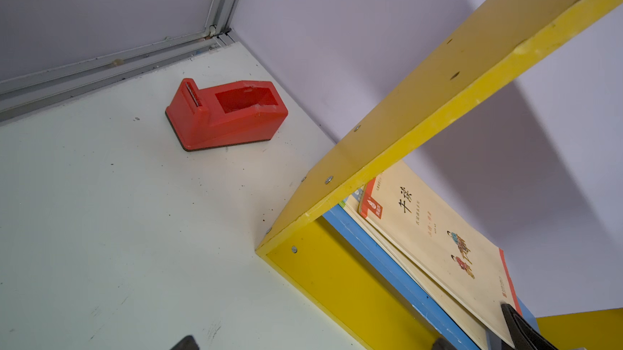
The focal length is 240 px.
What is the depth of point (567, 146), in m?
0.439
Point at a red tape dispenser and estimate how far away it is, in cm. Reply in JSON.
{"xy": [235, 113], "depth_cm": 31.9}
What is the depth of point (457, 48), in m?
0.209
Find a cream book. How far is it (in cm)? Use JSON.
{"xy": [409, 214], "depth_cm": 30.1}
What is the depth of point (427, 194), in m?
0.359
